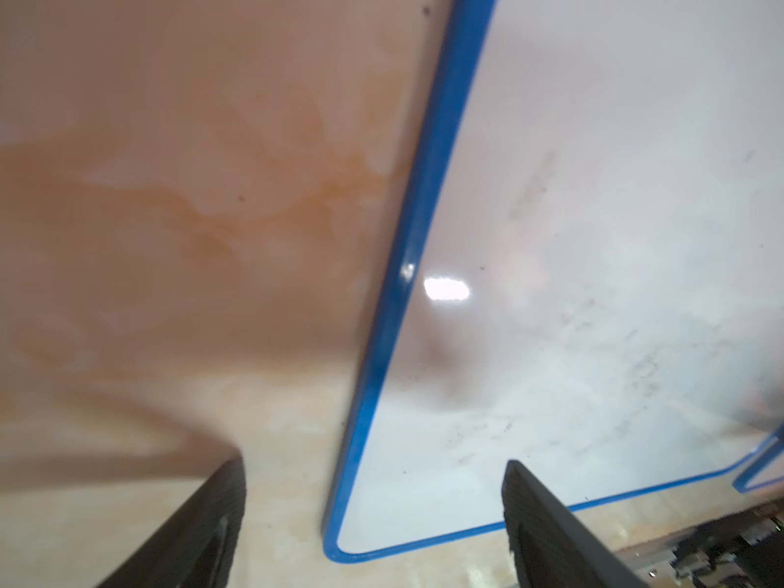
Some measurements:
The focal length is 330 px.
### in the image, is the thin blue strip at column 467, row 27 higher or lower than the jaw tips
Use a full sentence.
In the image, the thin blue strip at column 467, row 27 appears higher than the jaw tips.

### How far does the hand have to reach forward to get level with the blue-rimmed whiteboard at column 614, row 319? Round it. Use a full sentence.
The forward distance from the fingertips along the gripper's axis to the blue-rimmed whiteboard at column 614, row 319 is 3 centimetres.

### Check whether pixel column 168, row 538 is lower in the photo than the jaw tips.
Yes.

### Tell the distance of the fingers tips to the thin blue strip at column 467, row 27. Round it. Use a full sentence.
Right now, the thin blue strip at column 467, row 27 is 10 centimetres from the gripper tips.

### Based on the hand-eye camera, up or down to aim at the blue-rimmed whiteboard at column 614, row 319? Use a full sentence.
To face the blue-rimmed whiteboard at column 614, row 319 head-on, the arm should shift in its camera frame up.

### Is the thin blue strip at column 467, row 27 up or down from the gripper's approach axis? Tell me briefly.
Move up.

